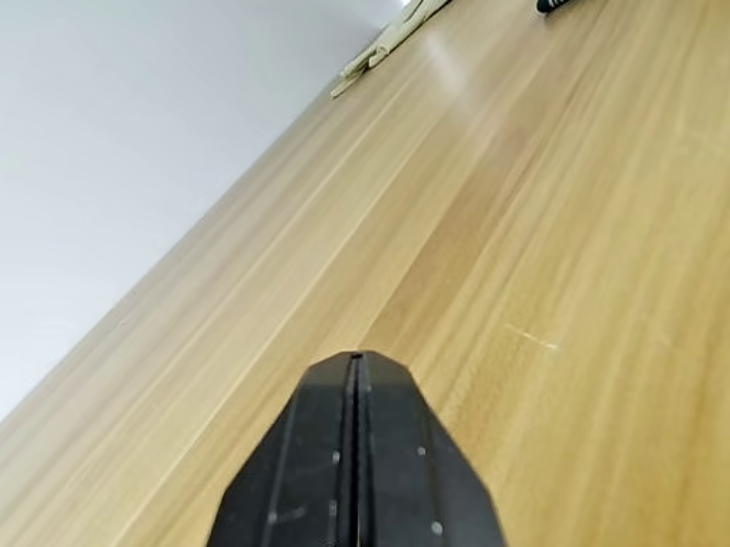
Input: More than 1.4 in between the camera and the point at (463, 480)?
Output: yes
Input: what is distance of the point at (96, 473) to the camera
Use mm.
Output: about 269 mm
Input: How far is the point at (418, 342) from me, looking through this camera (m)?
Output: about 0.182 m
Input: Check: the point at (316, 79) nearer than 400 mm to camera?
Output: no
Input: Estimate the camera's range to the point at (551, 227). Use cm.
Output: about 18.4 cm
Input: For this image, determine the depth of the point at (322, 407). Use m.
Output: about 0.070 m
